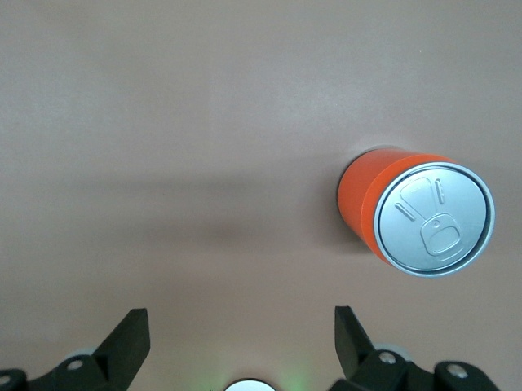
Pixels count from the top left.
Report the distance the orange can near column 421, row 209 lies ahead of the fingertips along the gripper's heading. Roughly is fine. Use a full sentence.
The axial distance from the jaws to the orange can near column 421, row 209 is 27 cm.
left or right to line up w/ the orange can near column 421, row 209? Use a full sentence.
For alignment with the orange can near column 421, row 209, the direction of travel is right.
